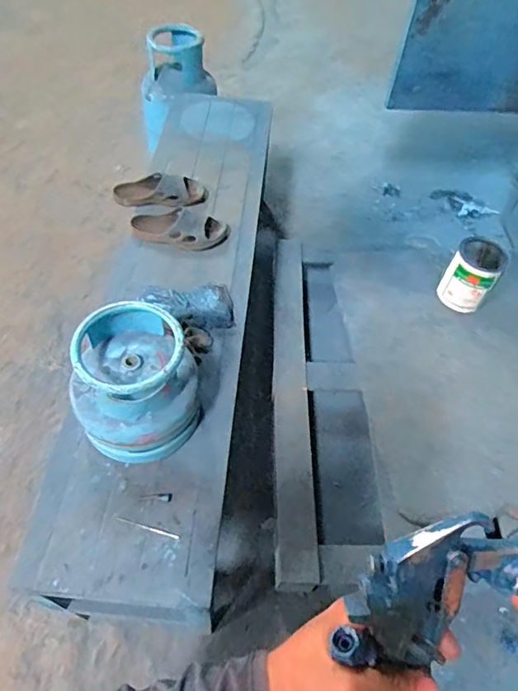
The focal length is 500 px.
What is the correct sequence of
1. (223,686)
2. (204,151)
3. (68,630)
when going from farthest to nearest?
(204,151) → (68,630) → (223,686)

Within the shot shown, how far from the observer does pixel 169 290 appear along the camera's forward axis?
4.267 feet

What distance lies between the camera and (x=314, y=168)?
2.310 metres

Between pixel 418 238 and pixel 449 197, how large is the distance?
38.8 centimetres

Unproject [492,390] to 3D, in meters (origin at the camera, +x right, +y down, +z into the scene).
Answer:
(0.684, 0.132, 1.482)

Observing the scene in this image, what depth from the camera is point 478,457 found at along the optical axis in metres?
1.409

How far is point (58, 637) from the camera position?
49.99 inches

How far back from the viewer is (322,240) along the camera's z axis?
80.96 inches

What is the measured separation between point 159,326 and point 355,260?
1.051 metres

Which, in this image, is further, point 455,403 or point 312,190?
point 312,190

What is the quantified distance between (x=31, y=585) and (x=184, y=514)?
0.296 m

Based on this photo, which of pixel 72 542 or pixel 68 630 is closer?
pixel 72 542

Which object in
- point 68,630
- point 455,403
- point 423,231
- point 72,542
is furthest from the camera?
point 423,231

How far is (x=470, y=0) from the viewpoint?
148.2 centimetres

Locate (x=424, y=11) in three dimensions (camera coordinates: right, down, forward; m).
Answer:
(0.486, -0.981, 1.484)

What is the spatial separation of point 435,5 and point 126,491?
1567 mm

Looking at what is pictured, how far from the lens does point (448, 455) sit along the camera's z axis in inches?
55.70

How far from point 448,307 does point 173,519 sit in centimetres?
118.4

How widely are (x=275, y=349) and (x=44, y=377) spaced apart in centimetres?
76.2

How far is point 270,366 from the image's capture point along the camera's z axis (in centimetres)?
170.4

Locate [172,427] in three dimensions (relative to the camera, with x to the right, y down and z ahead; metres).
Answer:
(-0.175, 0.167, 1.027)

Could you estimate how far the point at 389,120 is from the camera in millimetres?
2250

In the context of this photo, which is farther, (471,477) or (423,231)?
(423,231)
